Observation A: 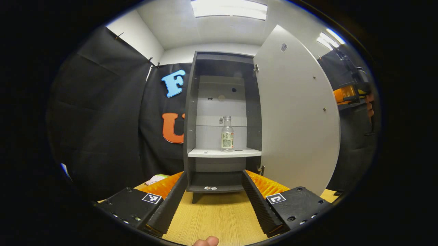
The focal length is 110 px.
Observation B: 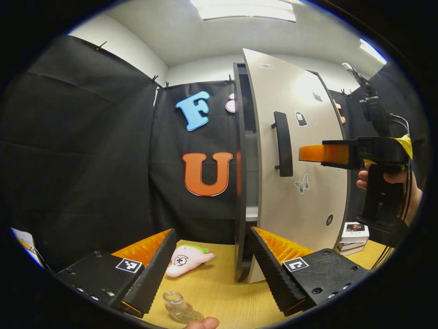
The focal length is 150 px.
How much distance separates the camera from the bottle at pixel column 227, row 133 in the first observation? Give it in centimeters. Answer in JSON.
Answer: {"value_cm": 51.4}
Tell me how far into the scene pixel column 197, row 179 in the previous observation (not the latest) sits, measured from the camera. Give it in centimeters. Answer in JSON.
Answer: {"value_cm": 51.3}
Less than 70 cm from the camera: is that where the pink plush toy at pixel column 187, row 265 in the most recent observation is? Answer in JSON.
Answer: {"value": true}
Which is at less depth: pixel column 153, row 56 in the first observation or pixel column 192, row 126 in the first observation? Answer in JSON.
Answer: {"value": "pixel column 192, row 126 in the first observation"}
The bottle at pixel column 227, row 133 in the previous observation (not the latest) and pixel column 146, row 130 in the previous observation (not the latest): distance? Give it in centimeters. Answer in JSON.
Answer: {"value_cm": 76.3}
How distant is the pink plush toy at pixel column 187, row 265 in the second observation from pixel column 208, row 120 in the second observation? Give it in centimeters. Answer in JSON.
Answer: {"value_cm": 91.9}
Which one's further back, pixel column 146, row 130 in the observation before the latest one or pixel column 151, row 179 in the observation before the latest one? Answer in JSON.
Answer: {"value": "pixel column 146, row 130 in the observation before the latest one"}
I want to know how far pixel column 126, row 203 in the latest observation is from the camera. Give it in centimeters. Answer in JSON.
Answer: {"value_cm": 67.9}
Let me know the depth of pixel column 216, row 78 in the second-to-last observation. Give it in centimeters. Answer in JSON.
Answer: {"value_cm": 76.2}
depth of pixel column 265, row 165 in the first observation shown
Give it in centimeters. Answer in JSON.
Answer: {"value_cm": 38.7}
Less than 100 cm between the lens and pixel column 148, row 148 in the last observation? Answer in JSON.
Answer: {"value": true}
